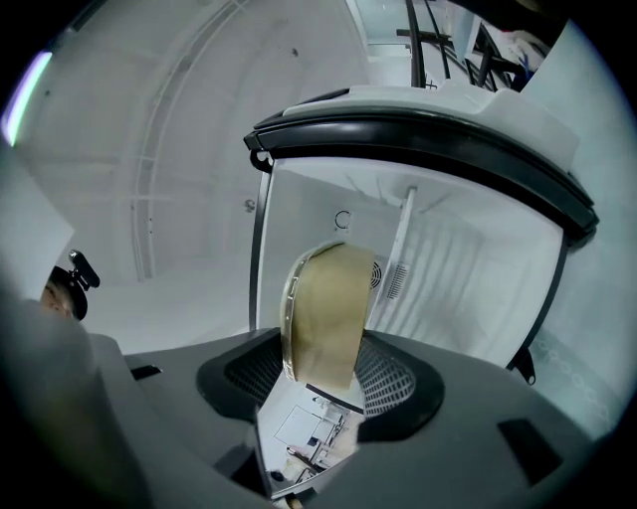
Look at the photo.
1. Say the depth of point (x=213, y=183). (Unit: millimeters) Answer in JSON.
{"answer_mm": 1712}
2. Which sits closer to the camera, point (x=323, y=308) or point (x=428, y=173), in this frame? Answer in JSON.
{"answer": "point (x=323, y=308)"}
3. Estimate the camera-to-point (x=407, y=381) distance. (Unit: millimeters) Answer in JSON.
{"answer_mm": 43}
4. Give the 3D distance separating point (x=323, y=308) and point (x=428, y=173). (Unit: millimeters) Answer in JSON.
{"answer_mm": 162}
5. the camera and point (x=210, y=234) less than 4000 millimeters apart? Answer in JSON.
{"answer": true}
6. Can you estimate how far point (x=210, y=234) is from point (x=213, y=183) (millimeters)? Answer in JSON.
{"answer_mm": 719}
